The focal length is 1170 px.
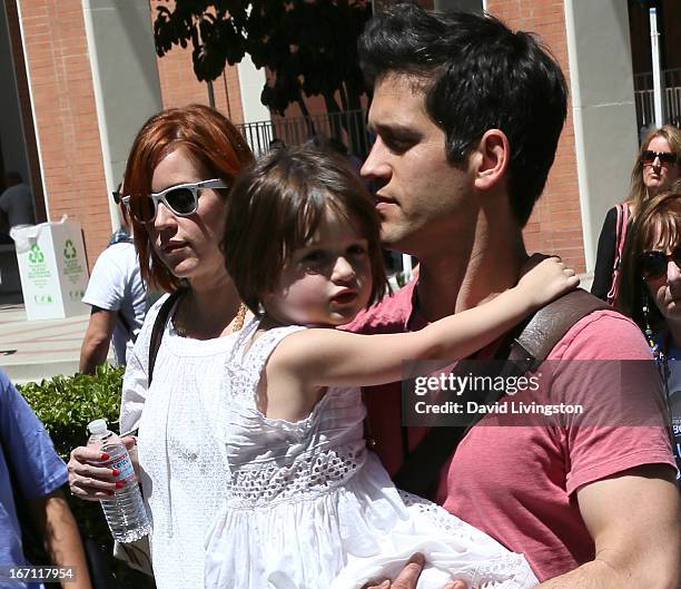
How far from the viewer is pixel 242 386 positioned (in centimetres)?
245

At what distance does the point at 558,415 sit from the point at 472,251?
45cm

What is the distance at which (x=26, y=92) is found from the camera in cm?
2177

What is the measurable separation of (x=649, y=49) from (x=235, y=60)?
8.80 meters

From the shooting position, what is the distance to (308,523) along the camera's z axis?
2303mm

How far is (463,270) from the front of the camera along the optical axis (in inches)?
95.7

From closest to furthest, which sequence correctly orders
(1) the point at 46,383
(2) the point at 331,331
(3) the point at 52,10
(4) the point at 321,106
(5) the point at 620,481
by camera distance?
1. (5) the point at 620,481
2. (2) the point at 331,331
3. (1) the point at 46,383
4. (3) the point at 52,10
5. (4) the point at 321,106

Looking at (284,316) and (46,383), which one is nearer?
(284,316)

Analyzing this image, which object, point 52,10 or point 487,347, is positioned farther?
point 52,10

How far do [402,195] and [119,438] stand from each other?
4.41 feet

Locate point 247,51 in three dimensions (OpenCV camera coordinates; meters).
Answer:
(-1.32, -3.43, 16.56)

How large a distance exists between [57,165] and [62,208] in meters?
0.66

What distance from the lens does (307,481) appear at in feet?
7.67

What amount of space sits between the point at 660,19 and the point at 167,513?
2055 centimetres

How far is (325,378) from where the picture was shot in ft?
7.67

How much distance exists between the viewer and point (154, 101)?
45.8ft

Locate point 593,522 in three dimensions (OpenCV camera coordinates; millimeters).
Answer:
(432, 389, 1997)

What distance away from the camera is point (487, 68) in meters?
2.30

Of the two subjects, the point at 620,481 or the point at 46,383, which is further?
the point at 46,383

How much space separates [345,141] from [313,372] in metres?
14.8

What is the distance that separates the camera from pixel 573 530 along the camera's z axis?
6.98ft

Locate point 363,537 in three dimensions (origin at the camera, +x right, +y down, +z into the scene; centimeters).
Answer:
(4, 47, 227)

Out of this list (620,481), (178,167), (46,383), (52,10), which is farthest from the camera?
(52,10)
